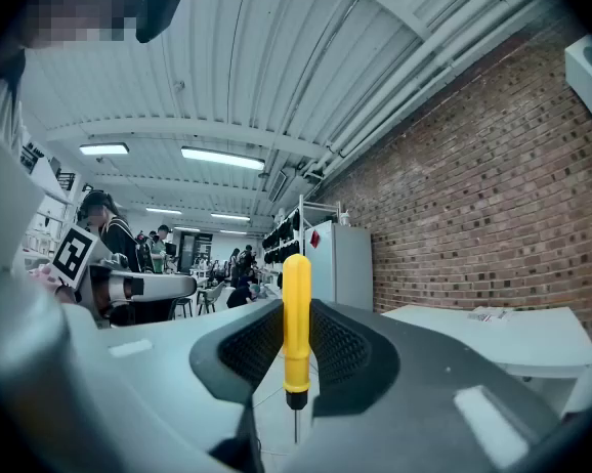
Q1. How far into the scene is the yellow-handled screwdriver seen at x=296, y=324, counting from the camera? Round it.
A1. about 0.1 m

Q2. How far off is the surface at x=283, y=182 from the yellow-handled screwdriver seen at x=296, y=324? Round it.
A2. about 3.0 m

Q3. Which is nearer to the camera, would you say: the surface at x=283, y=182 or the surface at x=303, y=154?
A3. the surface at x=303, y=154

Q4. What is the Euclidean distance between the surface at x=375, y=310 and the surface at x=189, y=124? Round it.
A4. about 3.3 m

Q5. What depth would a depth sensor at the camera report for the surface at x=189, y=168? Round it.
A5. about 2.8 m

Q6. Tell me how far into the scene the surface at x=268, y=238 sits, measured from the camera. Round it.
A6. about 3.8 m

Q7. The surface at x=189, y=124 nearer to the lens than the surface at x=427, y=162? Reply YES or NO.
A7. NO

